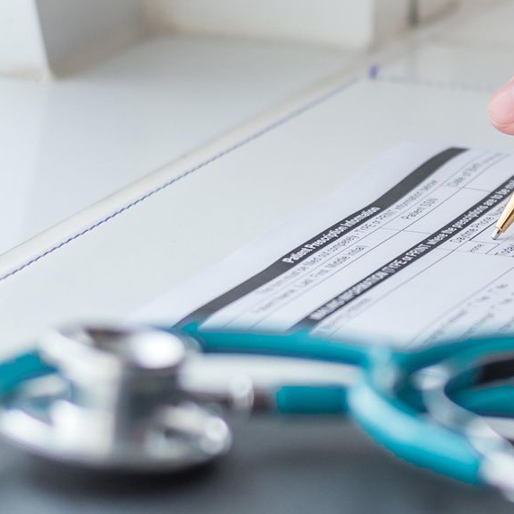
Question: How much distance separates the camera from the spot at (487,391)? Report lengths in centimetres. Just the number.
Answer: 47.9

Question: Estimate how far from the lens the stethoscope chest piece at (113,404) is. Report lengths in centimetres. Just the number.
Answer: 44.3

Question: Estimate the distance that separates the spot at (326,15) and the stethoscope chest piece at (113,404). Report lengths in centimetres. Just the number.
Answer: 35.3

Question: Work out how far the spot at (234,76) is from the camera's viewpoint. Report lengths in centimetres. Just the number.
Answer: 74.1

Question: Along the optical axis, what's the offset from the spot at (358,281) to the spot at (326,15)? Report lengths in centimetres. Just the number.
Answer: 22.8

Question: From the spot at (358,281), how far is the spot at (234,76)? Report lengths in centimetres. Just the number.
Answer: 20.4

